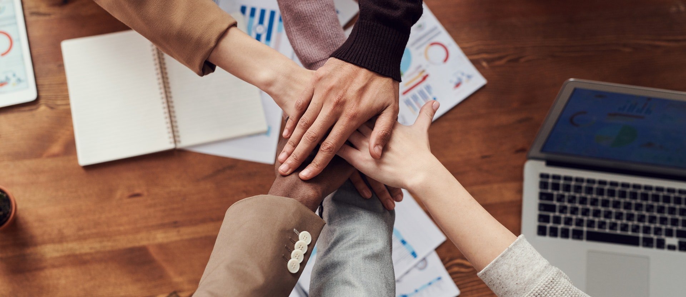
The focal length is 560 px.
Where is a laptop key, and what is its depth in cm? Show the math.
Position in the image: (612, 238)
Edges: (586, 235), (640, 241)
Span in the image = √((640 - 586)² + (241 - 235)²) = 54 px
Actual span ≈ 8.6 cm
Depth = focal length × actual span / span in the image = 560 × 8.6 / 54 = 89.2 cm
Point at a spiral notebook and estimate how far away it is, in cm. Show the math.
Position in the image: (149, 99)
Edges: (67, 86), (265, 119)
Span in the image = √((265 - 67)² + (119 - 86)²) = 201 px
Actual span ≈ 34.0 cm
Depth = focal length × actual span / span in the image = 560 × 34.0 / 201 = 94.7 cm
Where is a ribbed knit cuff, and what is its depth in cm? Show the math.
Position in the image: (374, 48)
Edges: (343, 43), (402, 53)
Span in the image = √((402 - 343)² + (53 - 43)²) = 60 px
Actual span ≈ 8.6 cm
Depth = focal length × actual span / span in the image = 560 × 8.6 / 60 = 80.3 cm
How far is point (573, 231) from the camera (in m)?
0.899
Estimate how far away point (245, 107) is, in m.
0.972
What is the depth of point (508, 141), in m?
0.975
